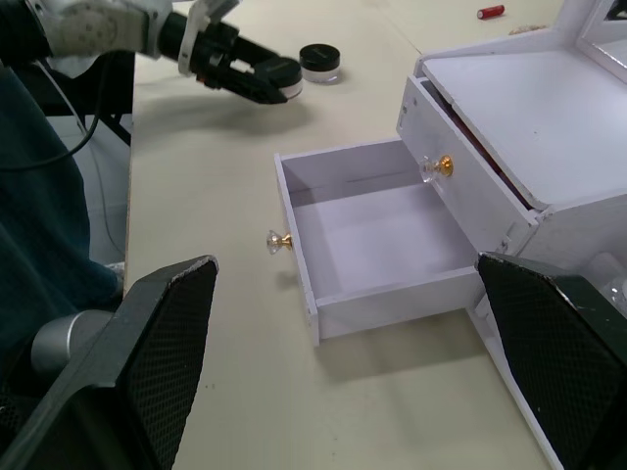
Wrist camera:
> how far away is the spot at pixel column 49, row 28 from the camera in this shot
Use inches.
About 13.8 inches
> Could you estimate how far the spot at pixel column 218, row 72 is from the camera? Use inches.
About 15.4 inches
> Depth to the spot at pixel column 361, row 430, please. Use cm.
About 23.1 centimeters
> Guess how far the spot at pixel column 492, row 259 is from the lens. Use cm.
About 9.5 centimeters
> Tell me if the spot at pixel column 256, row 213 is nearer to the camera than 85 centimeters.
Yes
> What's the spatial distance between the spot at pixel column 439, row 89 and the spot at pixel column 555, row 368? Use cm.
About 22.7 centimeters
